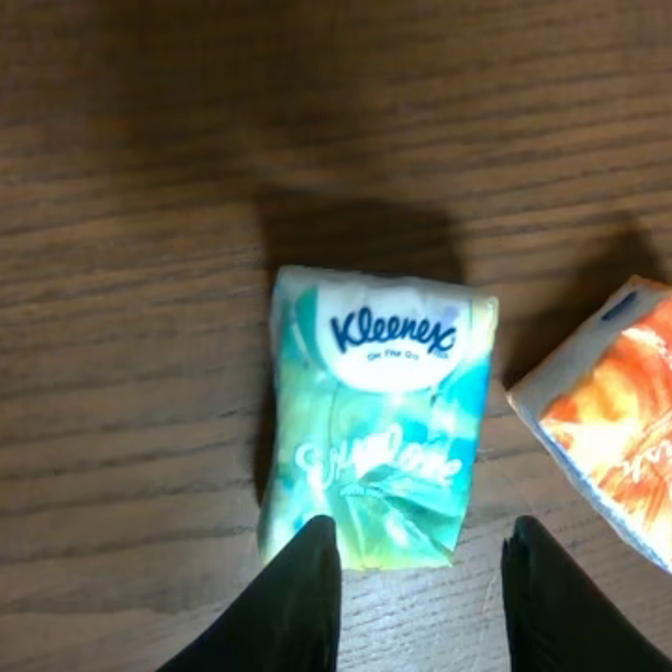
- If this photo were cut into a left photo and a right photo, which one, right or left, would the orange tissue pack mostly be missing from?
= left
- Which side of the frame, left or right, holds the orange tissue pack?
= right
